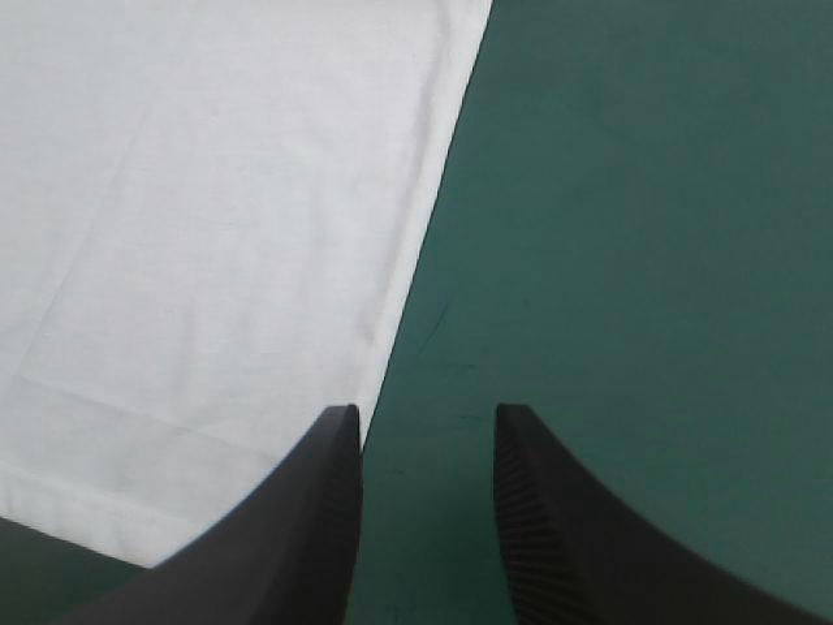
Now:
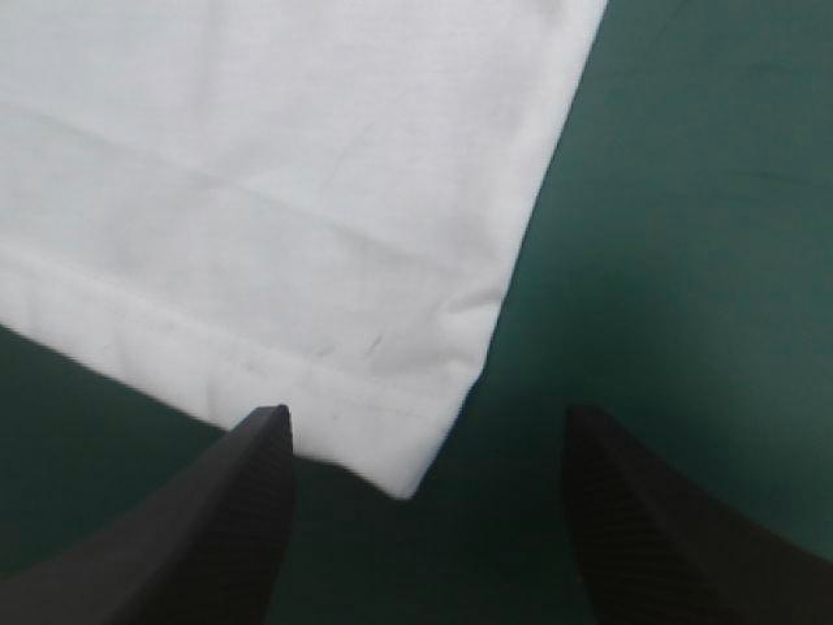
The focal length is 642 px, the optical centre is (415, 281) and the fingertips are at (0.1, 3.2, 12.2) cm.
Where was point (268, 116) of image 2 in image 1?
[218, 392]
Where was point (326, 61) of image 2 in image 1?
[253, 362]
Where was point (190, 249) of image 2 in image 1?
[167, 472]
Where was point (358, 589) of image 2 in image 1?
out of view
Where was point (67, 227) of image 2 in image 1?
[84, 463]
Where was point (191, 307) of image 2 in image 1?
[167, 508]
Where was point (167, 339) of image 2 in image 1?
[150, 529]
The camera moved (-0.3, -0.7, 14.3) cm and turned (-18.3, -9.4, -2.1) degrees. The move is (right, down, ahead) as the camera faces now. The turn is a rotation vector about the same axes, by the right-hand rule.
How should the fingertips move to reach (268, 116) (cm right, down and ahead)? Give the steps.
Same point in image 1: (218, 392)
Lens distortion: small
Corrected for the turn = (218, 392) rotated by (18.3, 9.4, 2.1) degrees = (330, 179)
Shift in y = 179 - 116 = 63 px
Pixels from centre = 179 - 281 = -102 px
Depth = (focal length * move down - pixels from centre * move ahead) / shift = (642 * (-0.7) - (-102) * 14.3) / 63 = (-449.4 - (-1458.6)) / 63 = 1009.2 / 63 = 16.0 cm
Right of the camera = (x - centre x) * depth / focal length = (268 - 415) * 16.0 / 642 = -3.7 cm
Down from the camera = (y - centre y) * depth / focal length = (116 - 281) * 16.0 / 642 = -4.1 cm
From the fingertips = (right, down, depth) - fingertips = (-3.7, -4.1, 16.0) - (0.1, 3.2, 12.2) = (-3.8, -7.3, 3.8) cm
Between the fingers? no
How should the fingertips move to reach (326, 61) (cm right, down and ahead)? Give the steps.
Same point in image 1: (253, 362)
Lens distortion: small
Corrected for the turn = (253, 362) rotated by (18.3, 9.4, 2.1) degrees = (362, 151)
Shift in y = 151 - 61 = 90 px
Pixels from centre = 151 - 281 = -130 px
Depth = (focal length * move down - pixels from centre * move ahead) / shift = (642 * (-0.7) - (-130) * 14.3) / 90 = (-449.4 - (-1859)) / 90 = 1409.6 / 90 = 15.7 cm
Right of the camera = (x - centre x) * depth / focal length = (326 - 415) * 15.7 / 642 = -2.2 cm
Down from the camera = (y - centre y) * depth / focal length = (61 - 281) * 15.7 / 642 = -5.4 cm
From the fingertips = (right, down, depth) - fingertips = (-2.2, -5.4, 15.7) - (0.1, 3.2, 12.2) = (-2.3, -8.6, 3.5) cm
Between the fingers? no
